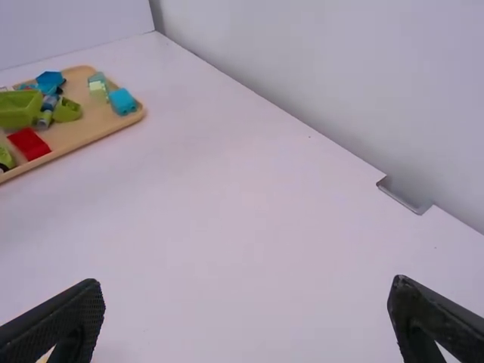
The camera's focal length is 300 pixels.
Compared to 80 mm, is the red block wider?
=> No.
